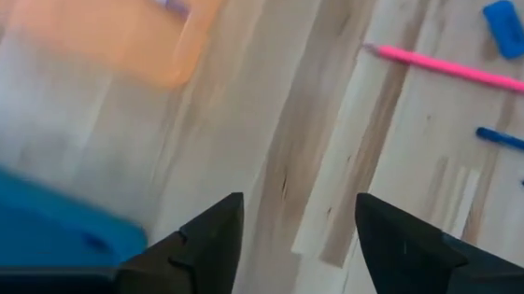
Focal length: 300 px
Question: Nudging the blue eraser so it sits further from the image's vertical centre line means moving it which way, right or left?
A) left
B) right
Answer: B

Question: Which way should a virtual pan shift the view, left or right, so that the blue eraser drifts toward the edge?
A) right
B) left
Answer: B

